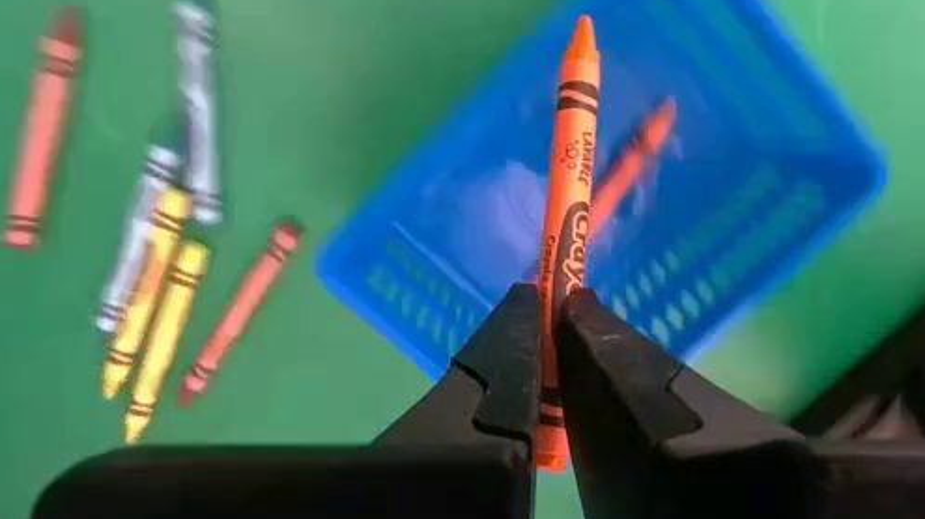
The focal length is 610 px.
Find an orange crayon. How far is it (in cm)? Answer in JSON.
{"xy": [64, 38], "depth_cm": 21.3}
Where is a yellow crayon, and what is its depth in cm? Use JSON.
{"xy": [172, 210], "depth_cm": 22.7}
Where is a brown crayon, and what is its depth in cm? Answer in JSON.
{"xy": [284, 239], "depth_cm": 23.4}
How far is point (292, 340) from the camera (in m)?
0.25
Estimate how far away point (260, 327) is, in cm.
24.7
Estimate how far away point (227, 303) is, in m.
0.24
